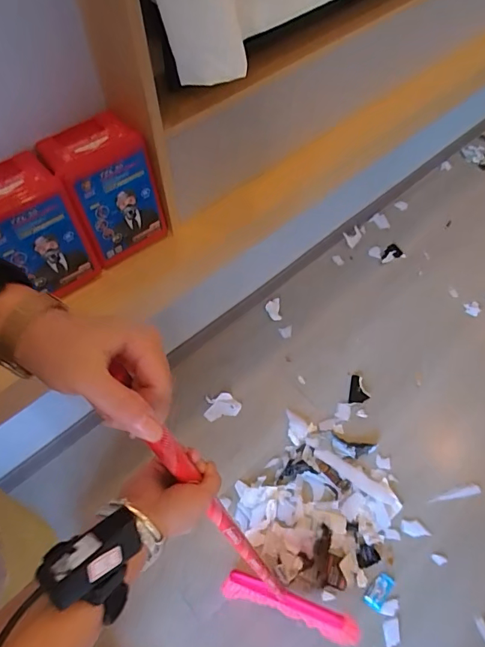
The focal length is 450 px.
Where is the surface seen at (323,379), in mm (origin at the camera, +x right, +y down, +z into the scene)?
(261, 178, 1452)

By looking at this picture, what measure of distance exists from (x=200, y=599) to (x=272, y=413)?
0.535 metres

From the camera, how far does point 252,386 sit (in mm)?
1434

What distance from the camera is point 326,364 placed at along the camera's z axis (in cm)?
147.1

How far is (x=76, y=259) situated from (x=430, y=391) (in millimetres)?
1177

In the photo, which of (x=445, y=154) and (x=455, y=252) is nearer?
(x=455, y=252)

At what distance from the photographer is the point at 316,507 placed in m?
1.244

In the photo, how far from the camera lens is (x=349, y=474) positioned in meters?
1.286

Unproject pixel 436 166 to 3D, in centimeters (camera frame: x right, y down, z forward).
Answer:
(78.2, -63.3, 182.1)

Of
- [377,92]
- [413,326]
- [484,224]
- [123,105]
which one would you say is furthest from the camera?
[484,224]

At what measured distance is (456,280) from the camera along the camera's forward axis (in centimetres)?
160.2

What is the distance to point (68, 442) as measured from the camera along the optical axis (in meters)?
1.235

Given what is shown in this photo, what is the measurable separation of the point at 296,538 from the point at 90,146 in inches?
41.66

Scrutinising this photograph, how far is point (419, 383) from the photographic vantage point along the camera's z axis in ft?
4.767

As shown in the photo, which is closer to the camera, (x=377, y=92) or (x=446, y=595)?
(x=377, y=92)

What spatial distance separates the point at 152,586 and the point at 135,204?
3.349 ft

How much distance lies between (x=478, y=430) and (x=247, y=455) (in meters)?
0.706

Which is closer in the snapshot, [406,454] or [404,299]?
[406,454]

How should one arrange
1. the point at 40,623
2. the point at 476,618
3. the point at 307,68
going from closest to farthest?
the point at 40,623, the point at 307,68, the point at 476,618

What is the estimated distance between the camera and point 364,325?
60.55 inches

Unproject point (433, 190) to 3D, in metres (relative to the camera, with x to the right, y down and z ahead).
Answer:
(0.752, -0.523, 1.776)

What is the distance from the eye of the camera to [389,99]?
0.945 meters

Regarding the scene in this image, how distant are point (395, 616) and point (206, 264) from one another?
100.8cm
